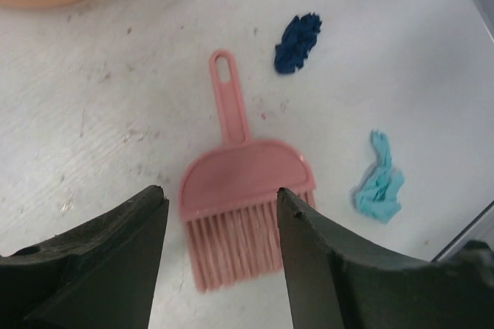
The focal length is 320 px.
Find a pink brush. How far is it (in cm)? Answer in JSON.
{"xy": [244, 175], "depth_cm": 27.2}
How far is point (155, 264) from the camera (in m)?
0.13
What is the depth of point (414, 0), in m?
0.31
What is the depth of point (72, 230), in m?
0.09
